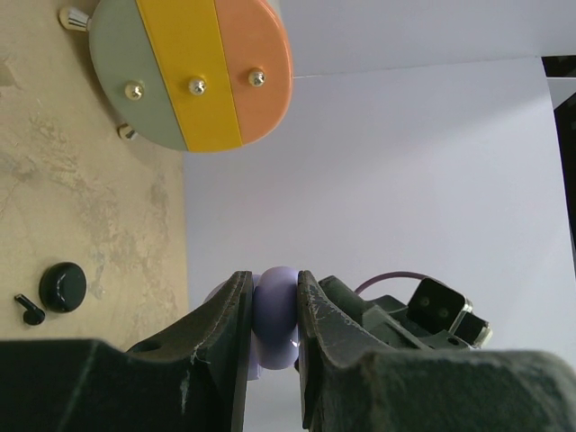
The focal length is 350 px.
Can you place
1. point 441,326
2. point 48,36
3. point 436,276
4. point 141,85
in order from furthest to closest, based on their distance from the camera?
point 436,276 > point 141,85 > point 48,36 > point 441,326

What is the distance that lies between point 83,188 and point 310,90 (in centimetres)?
60.6

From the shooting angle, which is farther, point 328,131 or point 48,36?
point 328,131

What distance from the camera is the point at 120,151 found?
1.641 feet

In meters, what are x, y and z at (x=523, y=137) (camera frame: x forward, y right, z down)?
(0.854, 0.570, -0.202)

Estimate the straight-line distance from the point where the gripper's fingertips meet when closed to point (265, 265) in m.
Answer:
0.65

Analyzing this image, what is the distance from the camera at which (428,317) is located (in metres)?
0.29

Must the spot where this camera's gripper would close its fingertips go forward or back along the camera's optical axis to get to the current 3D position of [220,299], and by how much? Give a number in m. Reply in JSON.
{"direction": "back", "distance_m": 0.042}

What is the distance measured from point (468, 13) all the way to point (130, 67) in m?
0.67

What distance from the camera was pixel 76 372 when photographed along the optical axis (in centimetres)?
3.3

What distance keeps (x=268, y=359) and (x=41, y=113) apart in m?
0.35

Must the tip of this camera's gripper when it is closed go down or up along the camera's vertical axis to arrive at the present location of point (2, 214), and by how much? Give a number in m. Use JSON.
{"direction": "up", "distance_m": 0.028}

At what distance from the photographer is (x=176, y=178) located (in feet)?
2.47

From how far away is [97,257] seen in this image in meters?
0.42

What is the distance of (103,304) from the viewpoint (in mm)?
423

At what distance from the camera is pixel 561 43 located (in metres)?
0.85

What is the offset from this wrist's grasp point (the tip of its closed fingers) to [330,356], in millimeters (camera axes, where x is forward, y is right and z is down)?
(-84, 15, 0)

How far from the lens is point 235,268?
0.79m

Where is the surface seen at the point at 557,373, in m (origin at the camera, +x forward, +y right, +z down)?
(0.032, 0.024, 0.014)

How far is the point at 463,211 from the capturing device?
2.701 feet

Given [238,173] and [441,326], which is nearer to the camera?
[441,326]

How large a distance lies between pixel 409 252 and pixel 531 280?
29.1cm

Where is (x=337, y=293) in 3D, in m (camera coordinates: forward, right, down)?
(0.204, 0.026, 0.044)

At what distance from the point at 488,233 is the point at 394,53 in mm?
476

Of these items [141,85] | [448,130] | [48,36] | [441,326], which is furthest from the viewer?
[448,130]

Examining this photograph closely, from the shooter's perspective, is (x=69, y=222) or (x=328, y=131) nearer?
(x=69, y=222)
